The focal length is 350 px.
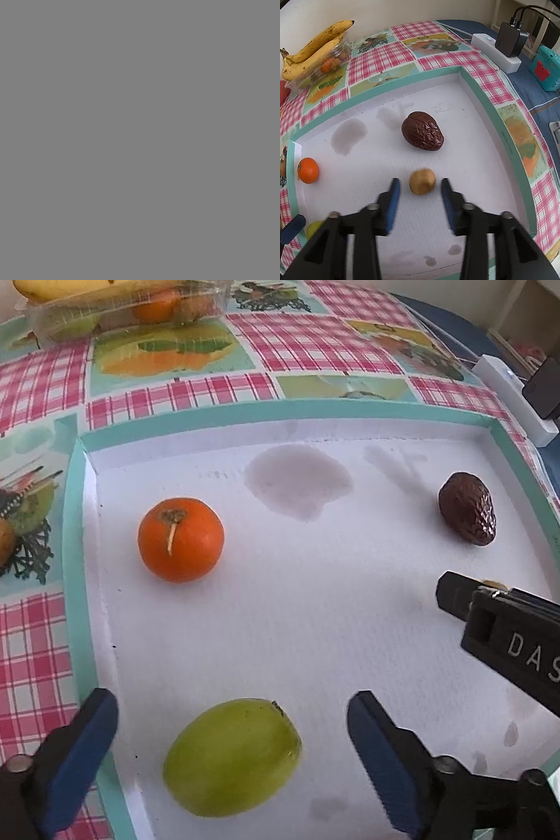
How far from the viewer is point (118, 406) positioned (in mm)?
188

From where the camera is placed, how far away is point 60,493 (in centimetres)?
16.2

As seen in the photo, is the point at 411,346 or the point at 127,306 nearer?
the point at 127,306

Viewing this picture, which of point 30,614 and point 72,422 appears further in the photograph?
point 72,422

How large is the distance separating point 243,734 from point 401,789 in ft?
0.175

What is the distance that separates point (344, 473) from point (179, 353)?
5.99 inches

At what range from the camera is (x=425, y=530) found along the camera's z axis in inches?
7.55

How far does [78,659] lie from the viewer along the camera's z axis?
0.106 m

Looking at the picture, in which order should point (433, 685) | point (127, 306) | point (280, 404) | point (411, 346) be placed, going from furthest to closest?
point (411, 346)
point (127, 306)
point (280, 404)
point (433, 685)

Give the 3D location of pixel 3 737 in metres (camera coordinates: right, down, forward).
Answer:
(-0.125, 0.080, 0.106)

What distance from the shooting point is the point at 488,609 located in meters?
0.090

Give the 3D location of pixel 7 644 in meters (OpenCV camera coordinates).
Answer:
(-0.129, 0.038, 0.124)

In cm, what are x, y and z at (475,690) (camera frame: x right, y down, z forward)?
(11.0, 6.7, 15.8)

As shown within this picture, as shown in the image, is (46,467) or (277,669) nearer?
(277,669)

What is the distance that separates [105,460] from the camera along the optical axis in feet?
0.529

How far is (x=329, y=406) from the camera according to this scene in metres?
0.185

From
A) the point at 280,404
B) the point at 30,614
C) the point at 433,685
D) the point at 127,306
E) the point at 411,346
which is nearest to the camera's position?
the point at 30,614

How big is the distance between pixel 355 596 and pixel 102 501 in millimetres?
136

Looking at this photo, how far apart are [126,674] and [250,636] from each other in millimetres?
57

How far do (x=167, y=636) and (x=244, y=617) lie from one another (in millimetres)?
35

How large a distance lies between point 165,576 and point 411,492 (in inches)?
6.01

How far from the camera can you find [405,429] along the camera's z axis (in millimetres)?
216

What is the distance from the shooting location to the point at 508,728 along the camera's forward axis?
154 mm
